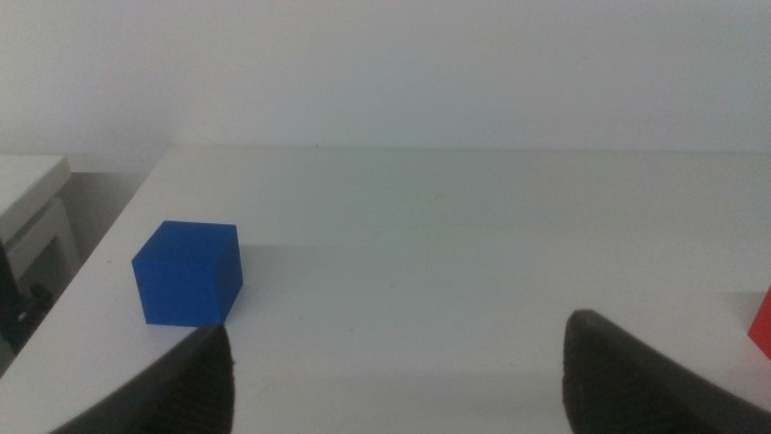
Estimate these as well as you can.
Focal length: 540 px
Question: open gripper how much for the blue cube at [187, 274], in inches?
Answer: 2.8 inches.

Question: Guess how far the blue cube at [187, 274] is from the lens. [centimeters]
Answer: 34.4 centimeters.

